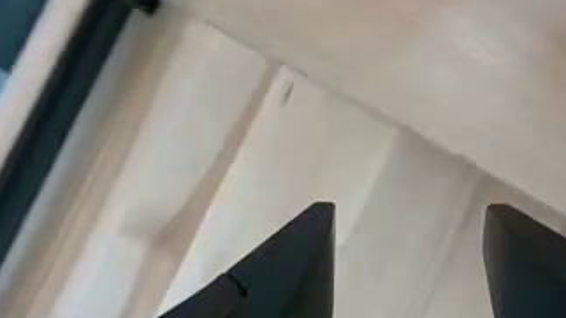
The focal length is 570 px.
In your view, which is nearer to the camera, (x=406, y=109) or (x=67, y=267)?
(x=406, y=109)

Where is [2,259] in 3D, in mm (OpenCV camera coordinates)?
(-169, 61, 378)

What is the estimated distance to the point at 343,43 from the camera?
218mm

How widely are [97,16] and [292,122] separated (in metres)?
0.135

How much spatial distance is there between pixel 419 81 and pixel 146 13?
0.204 metres

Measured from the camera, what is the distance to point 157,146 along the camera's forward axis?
1.202 ft

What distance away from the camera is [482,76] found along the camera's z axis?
21.4 cm

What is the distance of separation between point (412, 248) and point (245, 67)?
0.519ft

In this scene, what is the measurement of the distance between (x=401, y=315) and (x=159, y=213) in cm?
16.7

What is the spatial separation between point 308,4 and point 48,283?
0.818ft

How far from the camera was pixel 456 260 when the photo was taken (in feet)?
1.205

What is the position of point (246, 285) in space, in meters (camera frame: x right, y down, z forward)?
(-0.004, 0.016, 0.073)

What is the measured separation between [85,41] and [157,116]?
6.3cm

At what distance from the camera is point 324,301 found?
0.090 meters

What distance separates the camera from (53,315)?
370 mm

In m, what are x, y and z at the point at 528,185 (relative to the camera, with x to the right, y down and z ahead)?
(0.100, 0.011, 0.222)

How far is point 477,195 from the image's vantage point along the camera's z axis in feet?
1.197

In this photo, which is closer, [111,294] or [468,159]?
[468,159]

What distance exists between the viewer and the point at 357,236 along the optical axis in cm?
36.6

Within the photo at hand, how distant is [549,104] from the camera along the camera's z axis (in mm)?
215

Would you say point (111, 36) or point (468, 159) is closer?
point (468, 159)
